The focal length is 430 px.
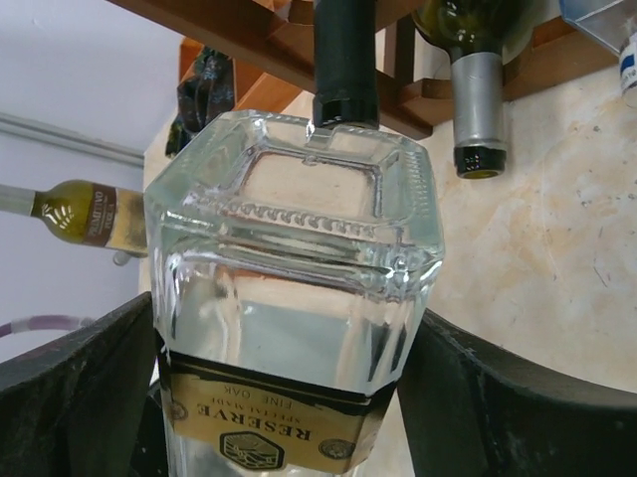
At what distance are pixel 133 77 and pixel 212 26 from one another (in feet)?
2.061

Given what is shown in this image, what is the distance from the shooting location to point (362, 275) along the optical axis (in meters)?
0.086

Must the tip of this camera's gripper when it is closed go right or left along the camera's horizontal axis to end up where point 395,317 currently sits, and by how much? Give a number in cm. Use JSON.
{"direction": "right", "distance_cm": 3.1}

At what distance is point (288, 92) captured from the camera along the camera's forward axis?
1.558 feet

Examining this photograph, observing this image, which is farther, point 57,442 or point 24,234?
point 24,234

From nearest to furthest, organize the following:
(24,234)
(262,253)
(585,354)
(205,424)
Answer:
(262,253)
(205,424)
(585,354)
(24,234)

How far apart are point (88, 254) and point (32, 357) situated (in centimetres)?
82.5

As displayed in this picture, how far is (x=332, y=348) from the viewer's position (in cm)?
9.3

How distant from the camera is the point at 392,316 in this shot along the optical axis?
3.55 inches

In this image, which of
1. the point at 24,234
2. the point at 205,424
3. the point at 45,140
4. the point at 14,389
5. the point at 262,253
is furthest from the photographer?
the point at 45,140

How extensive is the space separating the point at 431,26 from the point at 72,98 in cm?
74.5

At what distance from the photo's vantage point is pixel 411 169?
4.37 inches

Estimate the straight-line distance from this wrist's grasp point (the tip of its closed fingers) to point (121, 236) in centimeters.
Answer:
38.6

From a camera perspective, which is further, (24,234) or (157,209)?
(24,234)

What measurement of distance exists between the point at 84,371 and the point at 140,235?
1.410 ft

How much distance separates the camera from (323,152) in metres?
0.113

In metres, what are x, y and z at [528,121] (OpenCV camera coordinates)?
(0.129, -0.072, 0.276)

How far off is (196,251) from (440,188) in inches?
10.20

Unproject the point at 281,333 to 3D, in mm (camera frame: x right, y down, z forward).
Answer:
(-8, 21, 93)

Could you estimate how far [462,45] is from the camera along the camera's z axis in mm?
259

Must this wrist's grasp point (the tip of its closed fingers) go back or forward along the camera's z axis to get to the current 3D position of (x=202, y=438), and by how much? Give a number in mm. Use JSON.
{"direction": "back", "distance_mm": 32}

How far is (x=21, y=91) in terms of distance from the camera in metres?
0.739

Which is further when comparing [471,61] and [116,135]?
[116,135]

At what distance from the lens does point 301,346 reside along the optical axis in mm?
94

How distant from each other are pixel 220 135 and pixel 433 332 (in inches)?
2.95

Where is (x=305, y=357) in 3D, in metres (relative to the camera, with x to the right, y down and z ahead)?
(-0.003, 0.026, 0.095)

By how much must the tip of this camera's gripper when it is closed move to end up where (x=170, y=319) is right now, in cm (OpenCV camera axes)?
(-1.9, -0.3, -5.1)
